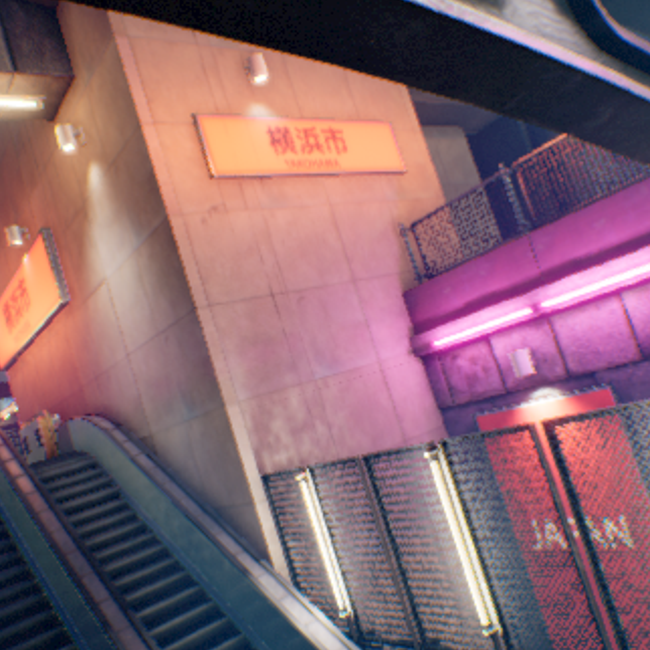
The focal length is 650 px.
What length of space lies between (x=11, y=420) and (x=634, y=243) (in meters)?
67.6

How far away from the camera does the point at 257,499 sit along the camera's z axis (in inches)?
371

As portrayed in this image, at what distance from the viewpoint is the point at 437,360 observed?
11.8 meters

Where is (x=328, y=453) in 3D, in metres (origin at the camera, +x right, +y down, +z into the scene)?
(0.05, 2.08, 10.35)

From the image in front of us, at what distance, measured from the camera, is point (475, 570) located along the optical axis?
647cm

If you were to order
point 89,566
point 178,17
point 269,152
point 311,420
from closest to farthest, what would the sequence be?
point 178,17 → point 89,566 → point 311,420 → point 269,152

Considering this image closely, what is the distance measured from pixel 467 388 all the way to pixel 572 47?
954 centimetres

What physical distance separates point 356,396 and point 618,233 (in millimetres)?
4806

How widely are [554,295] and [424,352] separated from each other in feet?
9.43

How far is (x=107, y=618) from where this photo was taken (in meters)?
7.83

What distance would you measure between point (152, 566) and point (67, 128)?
7.68 metres

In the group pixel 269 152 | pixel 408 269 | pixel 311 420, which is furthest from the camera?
pixel 408 269

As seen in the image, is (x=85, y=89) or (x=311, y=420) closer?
(x=311, y=420)

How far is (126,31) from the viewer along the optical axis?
10.4m

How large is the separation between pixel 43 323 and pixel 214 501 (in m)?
7.32

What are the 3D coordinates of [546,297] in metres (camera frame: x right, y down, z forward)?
(3.35, -0.40, 9.73)

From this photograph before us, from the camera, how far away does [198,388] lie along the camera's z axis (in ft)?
33.2

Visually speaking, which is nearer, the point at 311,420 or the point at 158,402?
the point at 311,420

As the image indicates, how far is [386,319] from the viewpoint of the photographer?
1192cm

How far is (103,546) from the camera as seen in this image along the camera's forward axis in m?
10.9

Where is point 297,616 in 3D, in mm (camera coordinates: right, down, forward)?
(-350, 3793, 8295)

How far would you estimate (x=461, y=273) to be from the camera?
11.2 m

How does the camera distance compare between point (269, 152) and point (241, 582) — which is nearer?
point (241, 582)
